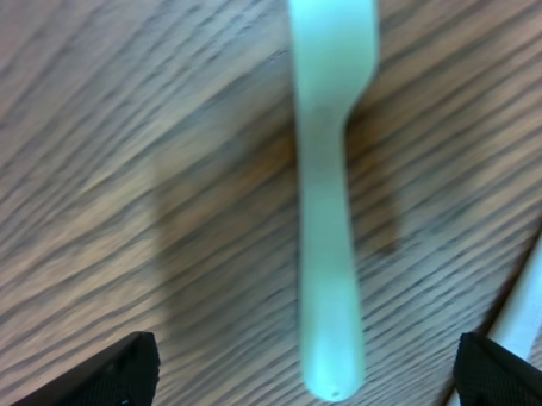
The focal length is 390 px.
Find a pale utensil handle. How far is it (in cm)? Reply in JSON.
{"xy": [331, 317], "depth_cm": 13.0}
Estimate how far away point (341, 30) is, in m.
0.103
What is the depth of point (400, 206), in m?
0.118
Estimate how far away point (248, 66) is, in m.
0.106
